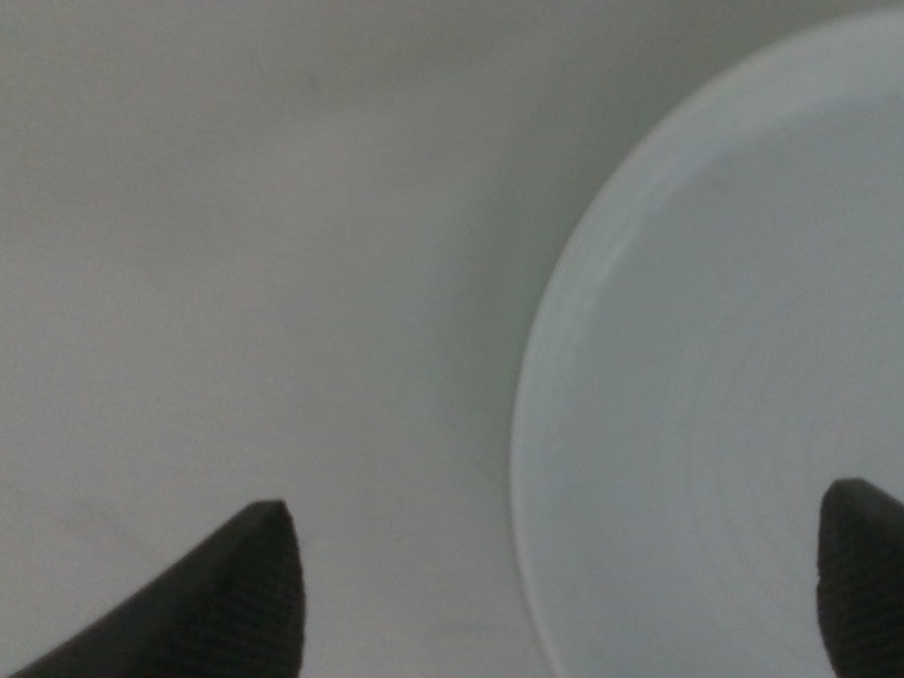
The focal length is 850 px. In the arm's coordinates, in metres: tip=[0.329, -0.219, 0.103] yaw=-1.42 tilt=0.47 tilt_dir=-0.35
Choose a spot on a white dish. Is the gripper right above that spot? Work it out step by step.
White dish: pixel (842, 302)
Going straight down, the gripper lands at: (484, 497)
Offset right in the picture ≈ 0.082 m
Offset up in the picture ≈ 0.041 m
Picture right, in the arm's axes = (cos(yaw), sin(yaw)) = (cos(-1.42), sin(-1.42)) = (0.150, -0.989)
Picture up, in the arm's axes = (-sin(yaw), cos(yaw)) = (0.989, 0.150)
Move = offset right × picture right + offset up × picture up = 0.082 × (0.150, -0.989) + 0.041 × (0.989, 0.150) = (0.053, -0.075) m
Goal = tip + move = (0.329, -0.219) + (0.053, -0.075) = (0.382, -0.294) m
Distance to move = √(0.053² + (-0.075)²) = 0.092 m
Lined up (within 0.02 m)? 0.092 ≥ 0.02, so no
